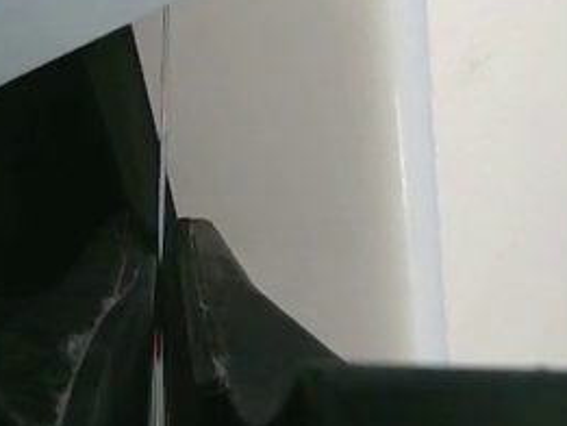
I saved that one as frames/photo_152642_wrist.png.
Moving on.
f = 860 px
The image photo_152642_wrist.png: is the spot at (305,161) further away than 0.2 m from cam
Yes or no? no
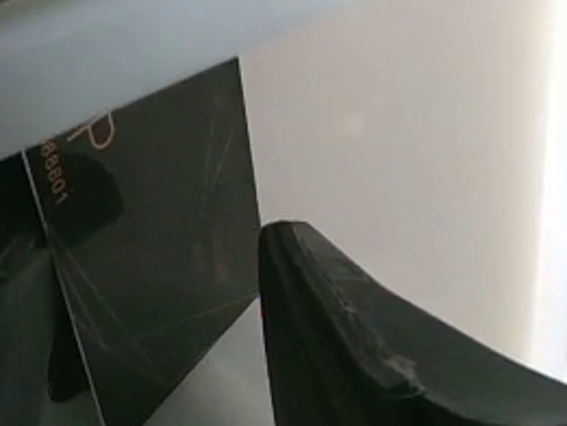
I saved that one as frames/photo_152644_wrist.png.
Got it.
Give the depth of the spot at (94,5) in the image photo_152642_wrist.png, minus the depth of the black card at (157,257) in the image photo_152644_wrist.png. -0.068 m
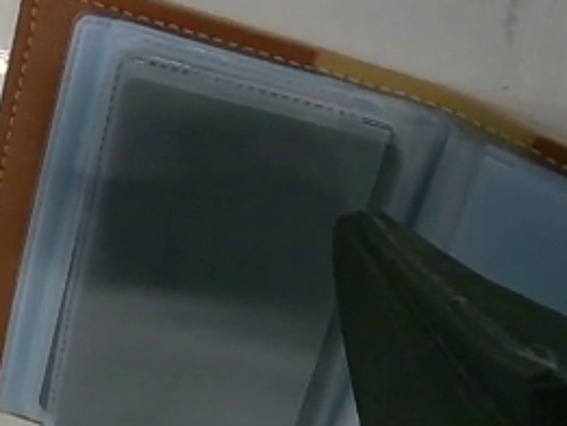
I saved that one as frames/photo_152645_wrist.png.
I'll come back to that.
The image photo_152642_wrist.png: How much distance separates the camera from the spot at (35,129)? 0.167 m
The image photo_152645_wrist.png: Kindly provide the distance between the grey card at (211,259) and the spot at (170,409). 0.037 m
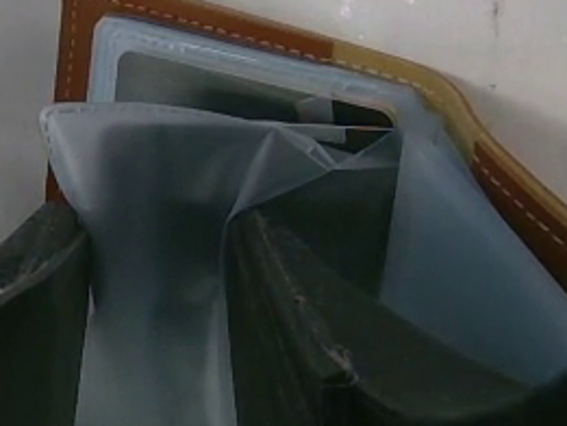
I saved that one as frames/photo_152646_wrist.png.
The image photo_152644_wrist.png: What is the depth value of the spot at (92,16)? 0.066 m
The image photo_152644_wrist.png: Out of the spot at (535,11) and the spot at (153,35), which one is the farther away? the spot at (535,11)
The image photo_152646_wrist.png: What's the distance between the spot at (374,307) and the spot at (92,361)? 0.073 m
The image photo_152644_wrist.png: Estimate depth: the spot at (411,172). 0.132 m
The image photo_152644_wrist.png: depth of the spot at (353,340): 0.090 m
